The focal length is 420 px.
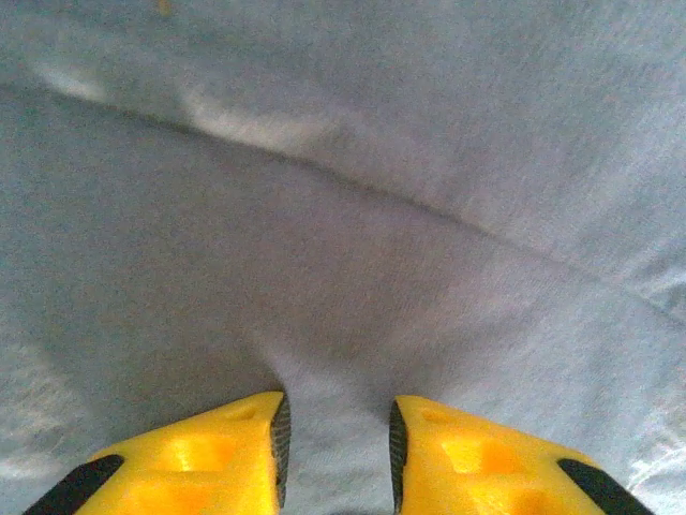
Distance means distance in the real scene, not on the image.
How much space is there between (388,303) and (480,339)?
2.9cm

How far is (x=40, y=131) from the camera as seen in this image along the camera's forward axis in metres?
0.066

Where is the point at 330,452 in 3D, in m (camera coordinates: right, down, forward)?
(-0.001, 0.050, 0.110)

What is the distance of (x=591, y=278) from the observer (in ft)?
0.350

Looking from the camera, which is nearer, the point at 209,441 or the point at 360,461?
the point at 209,441

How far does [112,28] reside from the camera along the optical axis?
0.063m

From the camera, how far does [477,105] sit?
0.081 meters

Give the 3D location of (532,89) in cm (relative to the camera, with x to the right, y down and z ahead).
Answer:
(3.9, -3.4, 8.2)

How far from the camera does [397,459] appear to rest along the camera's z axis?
3.35 inches

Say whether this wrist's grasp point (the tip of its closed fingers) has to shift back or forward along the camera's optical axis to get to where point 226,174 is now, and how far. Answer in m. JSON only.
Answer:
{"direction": "back", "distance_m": 0.018}

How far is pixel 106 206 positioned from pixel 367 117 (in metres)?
0.049

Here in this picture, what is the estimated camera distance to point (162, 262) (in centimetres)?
7.9

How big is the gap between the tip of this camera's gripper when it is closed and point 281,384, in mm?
15

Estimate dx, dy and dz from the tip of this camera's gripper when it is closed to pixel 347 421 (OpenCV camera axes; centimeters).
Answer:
(0.2, 0.6, 1.3)

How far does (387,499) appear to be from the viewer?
12.3 cm

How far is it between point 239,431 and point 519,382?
3.17 inches

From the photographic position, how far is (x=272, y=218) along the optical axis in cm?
8.1

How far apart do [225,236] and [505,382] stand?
0.085 m

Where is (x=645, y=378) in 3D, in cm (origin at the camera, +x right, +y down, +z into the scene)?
(9.6, 3.6, 13.0)

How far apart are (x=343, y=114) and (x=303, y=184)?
0.047 ft

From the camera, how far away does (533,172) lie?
0.296ft

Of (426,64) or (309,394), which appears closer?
(426,64)

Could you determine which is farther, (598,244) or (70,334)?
(598,244)

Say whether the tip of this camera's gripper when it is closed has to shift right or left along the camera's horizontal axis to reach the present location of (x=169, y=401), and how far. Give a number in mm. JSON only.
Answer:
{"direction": "left", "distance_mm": 37}

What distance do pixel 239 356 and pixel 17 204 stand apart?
0.049m
